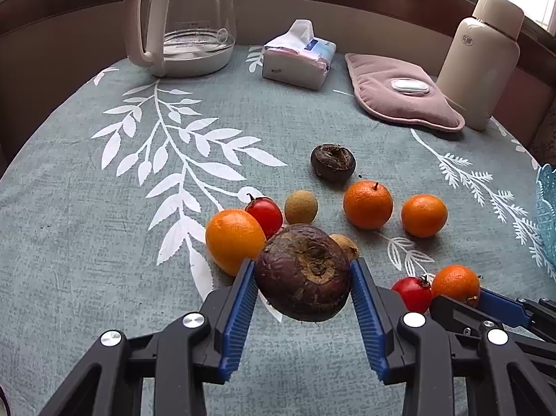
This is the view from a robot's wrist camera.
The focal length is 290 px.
**How broad is the dark brown oval fruit near <302, 271> (cm)? No need to be exact. Just the number.**
4

**Is the dark brown oval fruit near <302, 271> farther from the camera than the large orange near <235, 237>, or is it the other way around?**
large orange

**Along the viewing direction, how far away is the red tomato near <416, 293> (cm)? No need to be exact. Just the number.**
17

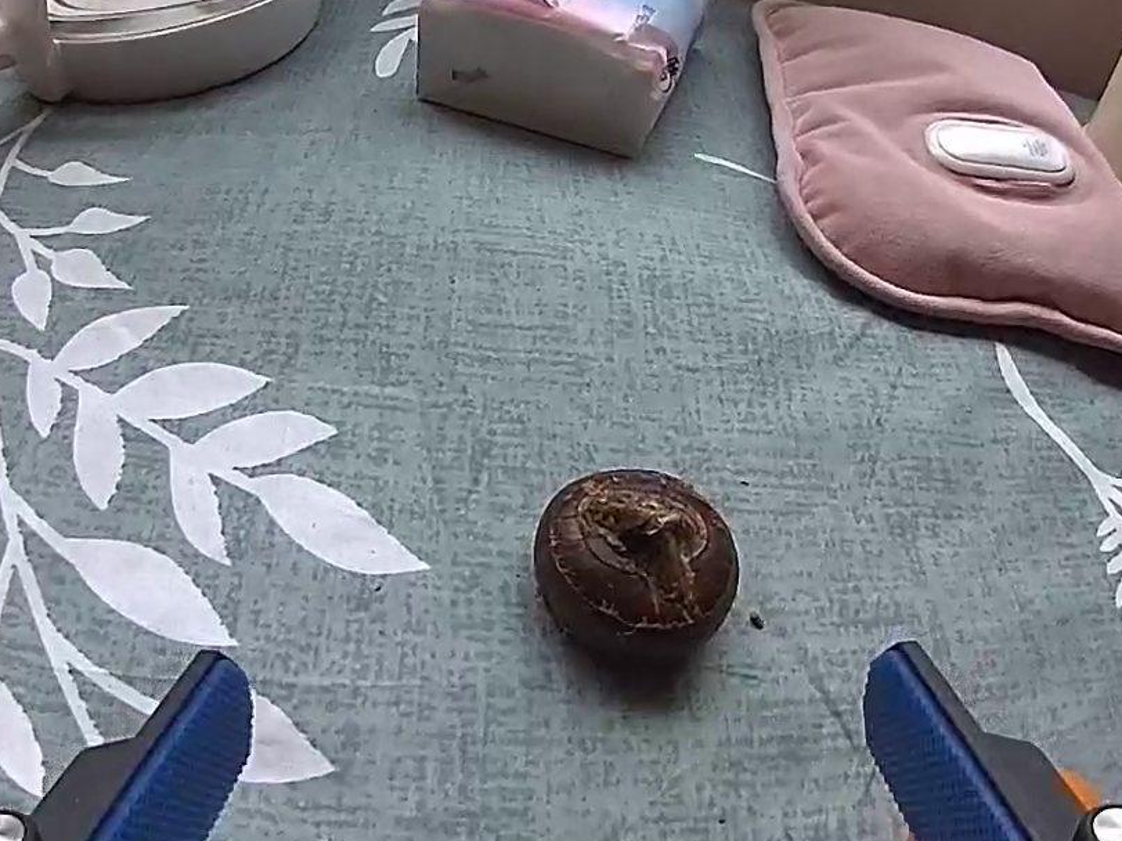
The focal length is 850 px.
**How broad is the dark brown round fruit (cm)? No need to be exact. Just the number.**
4

**Is the tissue pack near <562, 24> farther from the camera than the dark brown round fruit, or is it the other way around?**
tissue pack

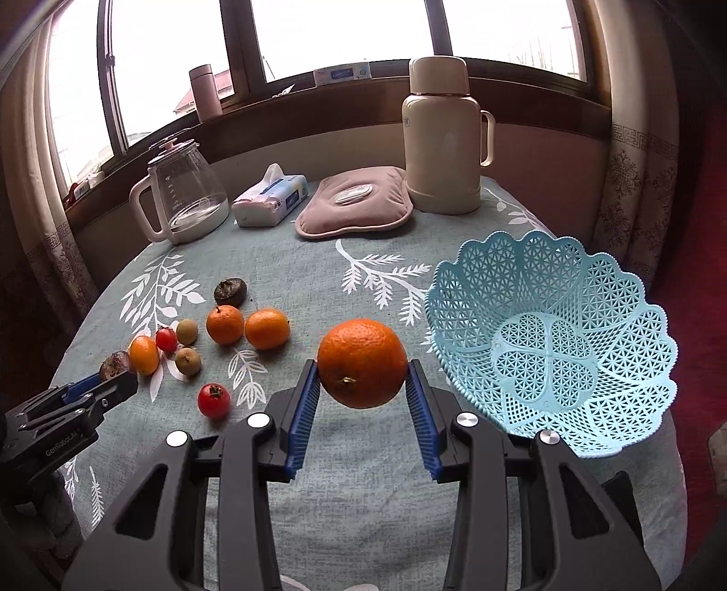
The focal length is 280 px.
**How broad is the big round orange near <362, 356> (cm)? No need to be exact. Just the number.**
4

**Is the light blue lattice basket farther from the camera than the big round orange near <362, 356>, or is it the other way around?**
light blue lattice basket

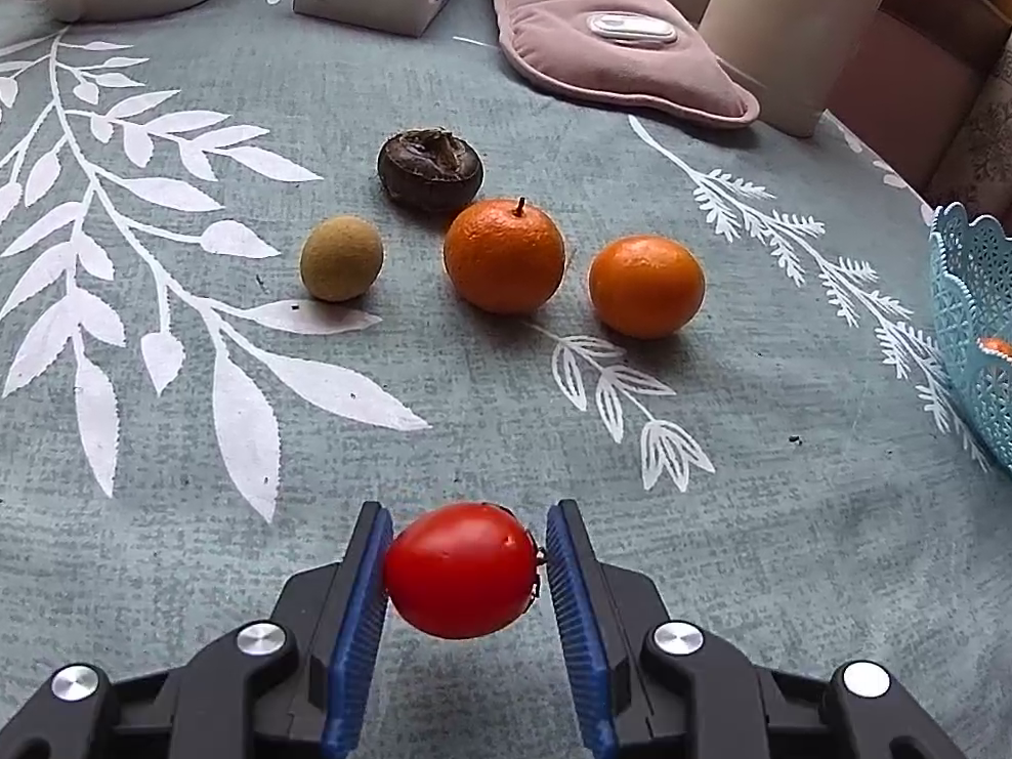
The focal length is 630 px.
**How broad is the dark wrinkled fruit near <426, 170> (cm)? No need to be exact. Just the number.**
4

**Is the dark wrinkled fruit near <426, 170> farther from the camera than the small green fruit near <341, 257>, or is it the other way around?**
dark wrinkled fruit

